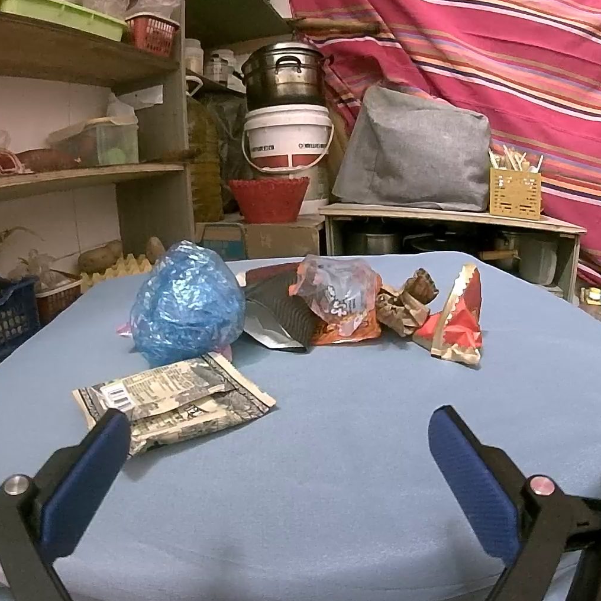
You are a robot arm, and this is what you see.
range the blue plastic bag seen at (x=188, y=307) to the red wrapper seen at (x=452, y=333): 0.225 meters.
the blue plastic bag seen at (x=188, y=307) width across: 0.103 meters.
farther of the blue plastic bag seen at (x=188, y=307) and the dark silvery bag seen at (x=416, y=152): The dark silvery bag.
